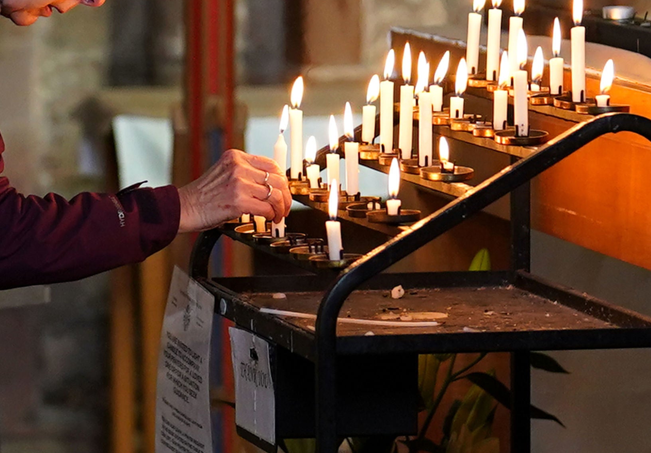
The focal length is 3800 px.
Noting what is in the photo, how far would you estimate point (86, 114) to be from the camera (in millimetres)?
9208

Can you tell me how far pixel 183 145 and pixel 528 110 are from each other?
3.11 metres

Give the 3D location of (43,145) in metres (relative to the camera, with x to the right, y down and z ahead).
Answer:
(-0.69, -0.20, 9.33)

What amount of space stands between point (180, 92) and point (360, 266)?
5383mm

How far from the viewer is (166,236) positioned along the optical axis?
4.12 metres

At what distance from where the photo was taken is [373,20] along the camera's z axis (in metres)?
9.23

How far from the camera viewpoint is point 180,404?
4.65 m

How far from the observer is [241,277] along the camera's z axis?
4.49m

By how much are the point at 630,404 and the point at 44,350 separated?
3.32m

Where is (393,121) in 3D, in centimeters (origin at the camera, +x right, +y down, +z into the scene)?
(8, -13, 472)

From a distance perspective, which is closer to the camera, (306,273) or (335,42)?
(306,273)

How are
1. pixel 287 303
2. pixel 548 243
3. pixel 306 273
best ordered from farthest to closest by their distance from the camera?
1. pixel 548 243
2. pixel 306 273
3. pixel 287 303

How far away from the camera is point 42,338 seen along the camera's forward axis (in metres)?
9.38

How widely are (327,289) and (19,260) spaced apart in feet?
1.34

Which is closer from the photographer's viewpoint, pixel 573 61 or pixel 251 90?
pixel 573 61

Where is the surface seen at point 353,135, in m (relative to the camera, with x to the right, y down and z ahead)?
(0.03, -0.11, 4.75)

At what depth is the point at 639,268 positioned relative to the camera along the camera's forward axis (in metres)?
6.30

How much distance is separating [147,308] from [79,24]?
130cm

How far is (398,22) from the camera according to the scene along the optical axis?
929cm

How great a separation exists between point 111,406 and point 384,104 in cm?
432

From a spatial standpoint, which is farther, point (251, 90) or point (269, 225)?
point (251, 90)

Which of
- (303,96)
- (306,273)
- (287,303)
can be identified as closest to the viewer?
(287,303)

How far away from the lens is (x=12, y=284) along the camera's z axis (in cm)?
402
